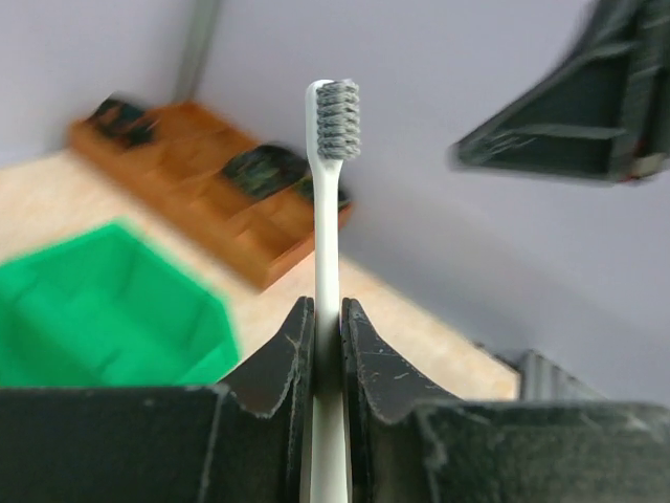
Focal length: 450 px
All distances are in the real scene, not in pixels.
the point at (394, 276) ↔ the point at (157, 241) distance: 15.6 inches
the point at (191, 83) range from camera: 30.8 inches
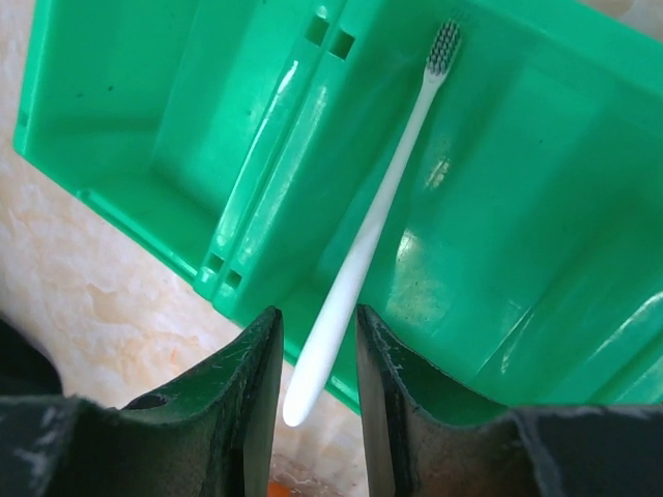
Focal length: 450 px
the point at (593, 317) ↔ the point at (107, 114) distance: 8.9 inches
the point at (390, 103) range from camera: 7.2 inches
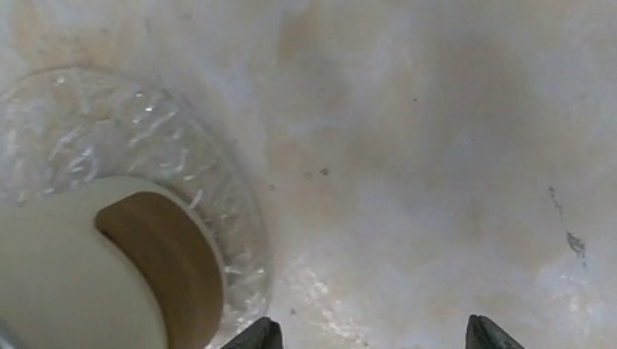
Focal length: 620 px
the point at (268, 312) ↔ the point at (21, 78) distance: 4.3 inches
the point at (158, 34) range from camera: 7.6 inches
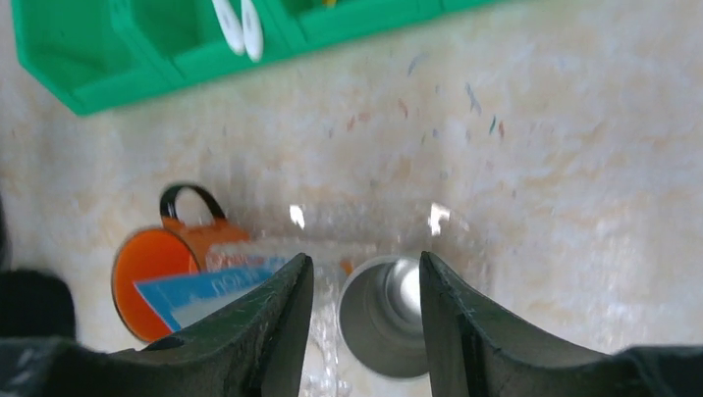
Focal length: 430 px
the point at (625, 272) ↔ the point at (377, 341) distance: 7.1 inches
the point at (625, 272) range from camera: 11.2 inches
